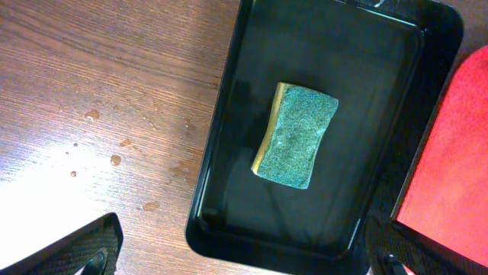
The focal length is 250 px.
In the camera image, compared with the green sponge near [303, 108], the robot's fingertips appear lower.
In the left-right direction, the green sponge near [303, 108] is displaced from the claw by 5.5 centimetres right.
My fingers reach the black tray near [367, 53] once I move 12.3 centimetres right, 3.9 centimetres up and 18.9 centimetres forward.
